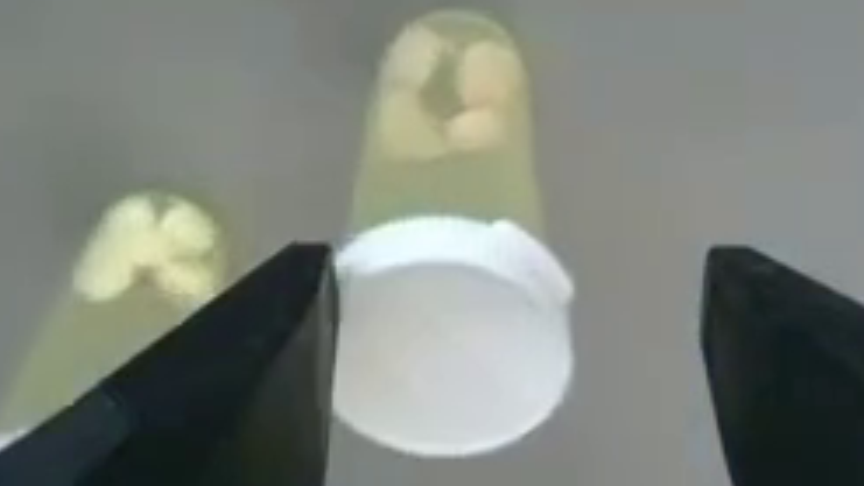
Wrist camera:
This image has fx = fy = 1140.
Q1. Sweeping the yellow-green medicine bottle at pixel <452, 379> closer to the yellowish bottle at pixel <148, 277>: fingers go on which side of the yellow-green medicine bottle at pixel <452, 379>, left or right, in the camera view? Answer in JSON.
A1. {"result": "right"}

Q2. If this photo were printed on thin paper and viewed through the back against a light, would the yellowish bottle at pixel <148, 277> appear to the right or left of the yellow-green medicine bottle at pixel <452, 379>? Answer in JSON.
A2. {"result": "right"}

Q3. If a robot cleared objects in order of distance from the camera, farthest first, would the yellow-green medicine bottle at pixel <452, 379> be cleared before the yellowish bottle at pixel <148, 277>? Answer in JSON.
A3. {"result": "no"}

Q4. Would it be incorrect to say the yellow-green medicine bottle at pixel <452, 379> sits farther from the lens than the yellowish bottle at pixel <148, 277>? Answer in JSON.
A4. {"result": "yes"}

